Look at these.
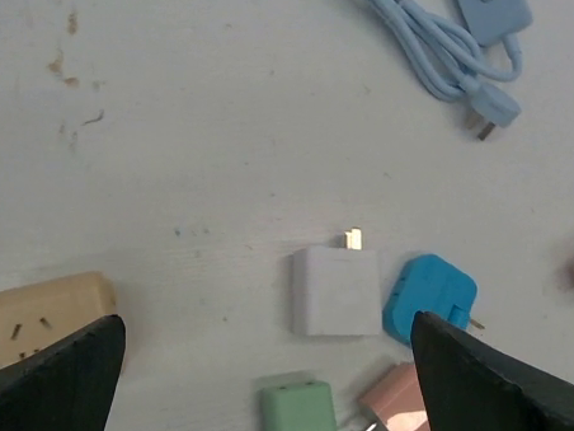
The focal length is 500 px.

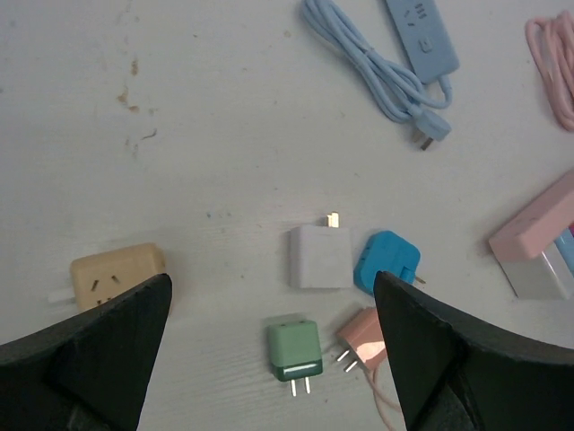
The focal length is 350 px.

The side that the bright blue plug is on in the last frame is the right.
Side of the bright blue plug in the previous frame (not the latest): right.
